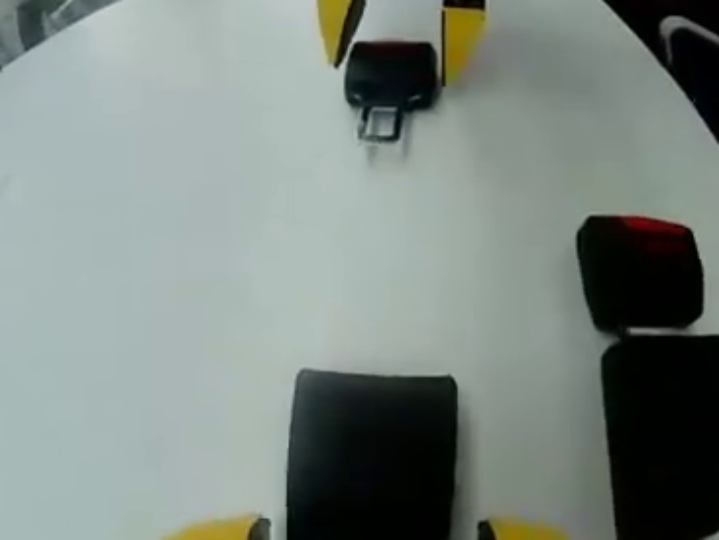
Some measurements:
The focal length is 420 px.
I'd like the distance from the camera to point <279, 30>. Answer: 11.6 inches, roughly.
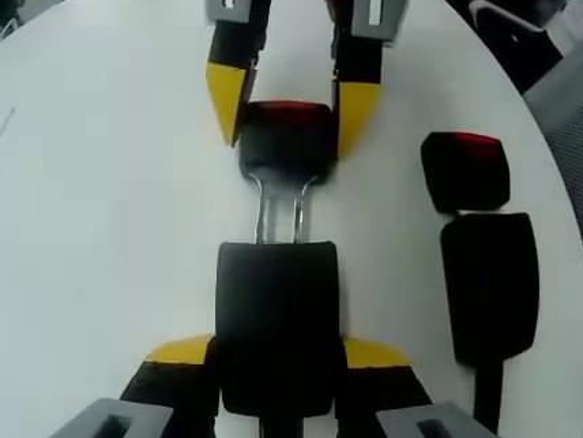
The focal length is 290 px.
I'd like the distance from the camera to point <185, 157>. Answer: 6.6 inches, roughly.
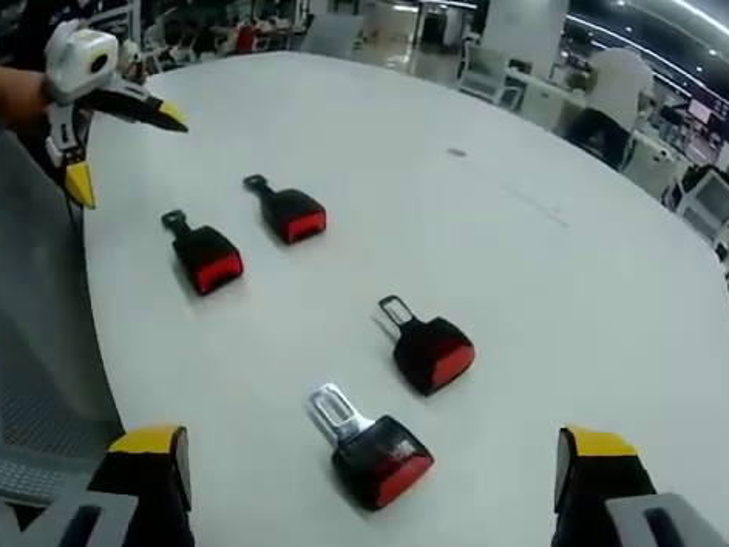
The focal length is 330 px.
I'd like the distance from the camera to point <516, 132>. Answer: 32.7 inches, roughly.
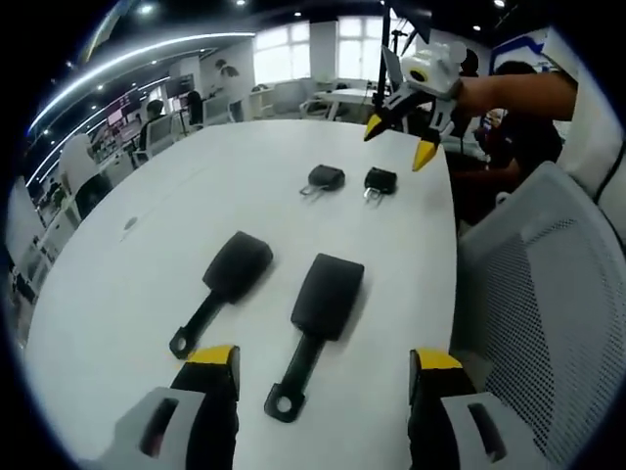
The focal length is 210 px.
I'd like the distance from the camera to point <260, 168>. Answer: 15.8 inches, roughly.
